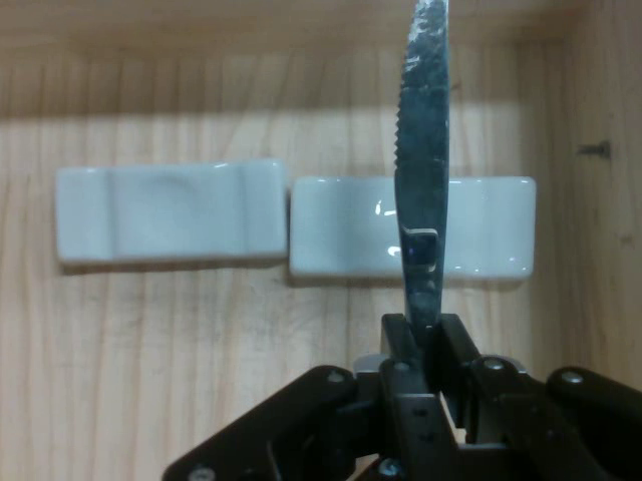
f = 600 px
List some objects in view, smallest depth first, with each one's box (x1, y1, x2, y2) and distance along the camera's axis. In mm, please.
- white ceramic chopstick rest: [290, 177, 536, 280]; 271 mm
- white ceramic chopstick rest: [56, 159, 287, 264]; 280 mm

